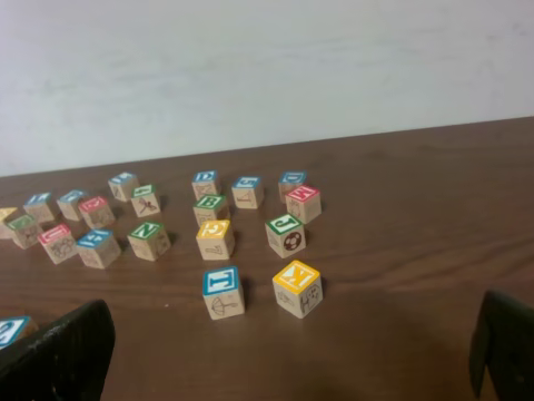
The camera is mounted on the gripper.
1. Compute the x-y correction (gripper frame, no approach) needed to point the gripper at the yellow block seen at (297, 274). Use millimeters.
right by 7 / down by 113
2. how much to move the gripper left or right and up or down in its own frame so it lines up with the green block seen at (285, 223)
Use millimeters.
left by 5 / down by 104
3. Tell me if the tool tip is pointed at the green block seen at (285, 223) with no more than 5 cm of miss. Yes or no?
No.
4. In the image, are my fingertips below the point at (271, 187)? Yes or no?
Yes.
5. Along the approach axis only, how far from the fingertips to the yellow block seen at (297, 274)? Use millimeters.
178
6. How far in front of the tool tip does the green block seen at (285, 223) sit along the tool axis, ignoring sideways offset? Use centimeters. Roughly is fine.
25
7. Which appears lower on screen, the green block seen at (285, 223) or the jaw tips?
The jaw tips.
